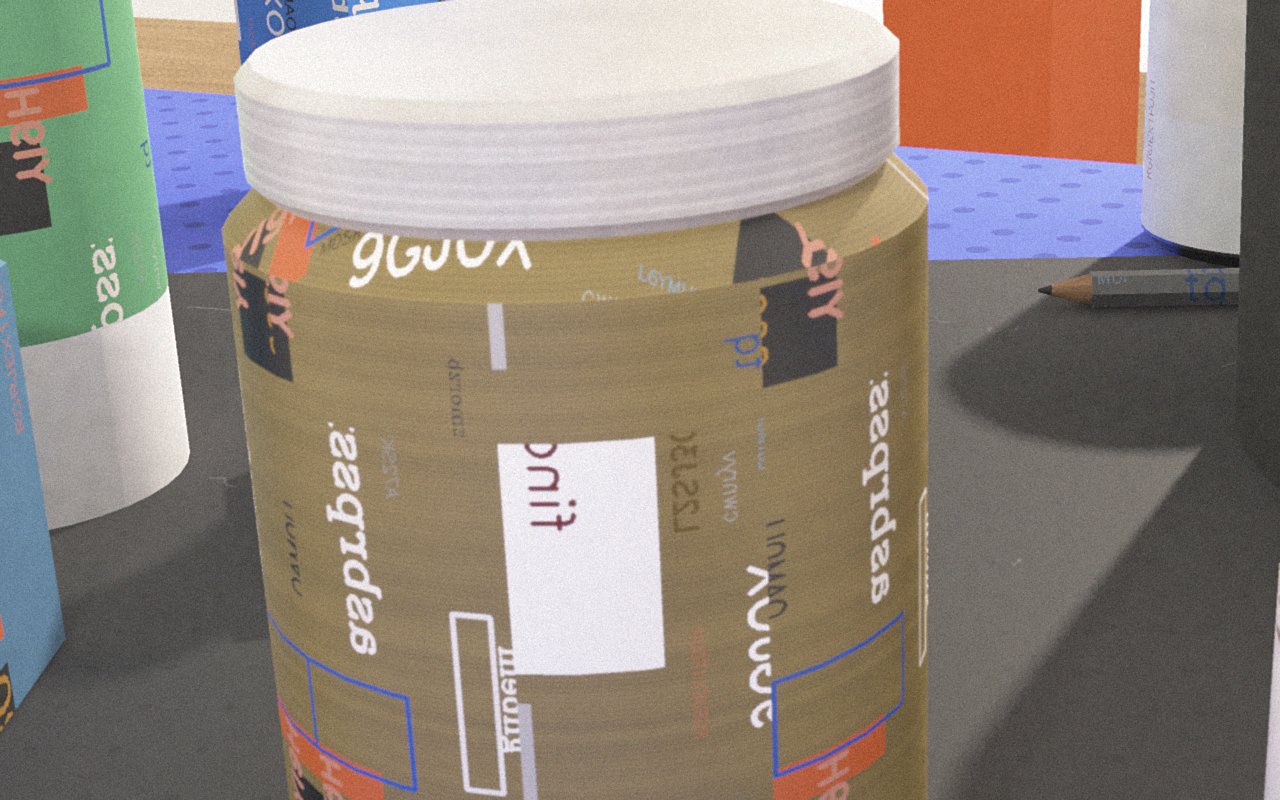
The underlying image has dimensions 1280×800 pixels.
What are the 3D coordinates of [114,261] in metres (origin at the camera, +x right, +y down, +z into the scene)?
(-0.109, -0.029, 0.420)

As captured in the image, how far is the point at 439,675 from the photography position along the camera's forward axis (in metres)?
0.23

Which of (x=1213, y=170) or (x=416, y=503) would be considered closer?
(x=416, y=503)

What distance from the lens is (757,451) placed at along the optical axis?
0.22 m

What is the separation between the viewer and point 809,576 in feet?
0.75

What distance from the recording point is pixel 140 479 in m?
0.44

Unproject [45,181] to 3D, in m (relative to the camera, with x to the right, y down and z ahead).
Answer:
(-0.118, -0.043, 0.404)

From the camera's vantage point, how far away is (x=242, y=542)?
0.41 metres

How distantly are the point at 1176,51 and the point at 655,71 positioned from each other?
0.37m

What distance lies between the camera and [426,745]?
0.23 meters

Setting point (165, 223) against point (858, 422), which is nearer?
point (858, 422)

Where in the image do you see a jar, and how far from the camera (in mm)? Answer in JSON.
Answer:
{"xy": [588, 401], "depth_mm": 212}

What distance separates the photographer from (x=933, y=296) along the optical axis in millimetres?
550

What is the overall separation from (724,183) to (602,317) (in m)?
0.02

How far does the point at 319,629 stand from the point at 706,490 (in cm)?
5.1

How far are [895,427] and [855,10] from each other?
54 millimetres

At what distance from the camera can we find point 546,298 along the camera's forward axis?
20.9 cm

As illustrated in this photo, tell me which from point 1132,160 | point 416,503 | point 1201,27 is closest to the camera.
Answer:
point 416,503
